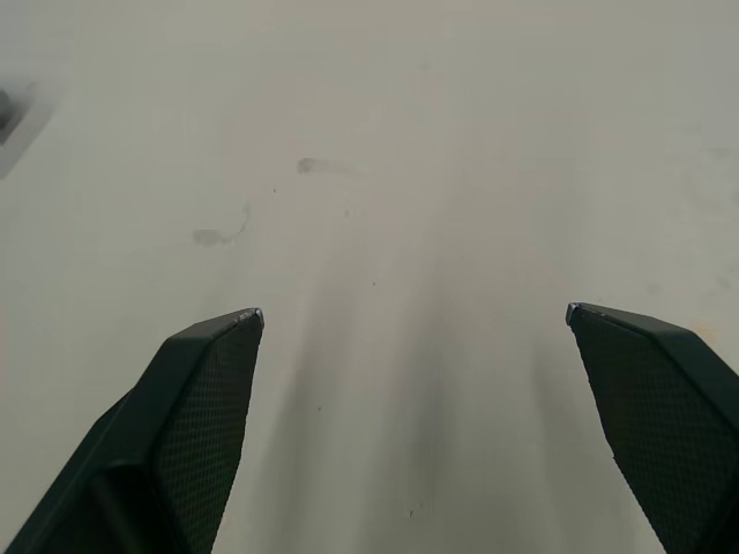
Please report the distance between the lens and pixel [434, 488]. ~120 mm
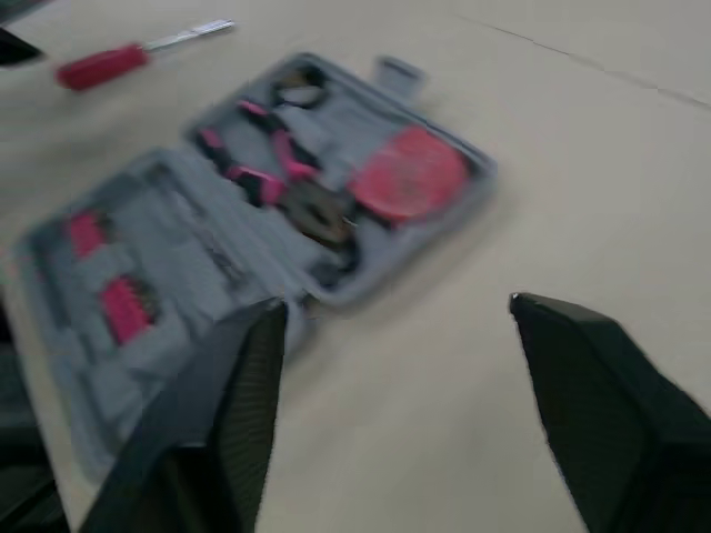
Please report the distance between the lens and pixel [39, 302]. ~264 mm
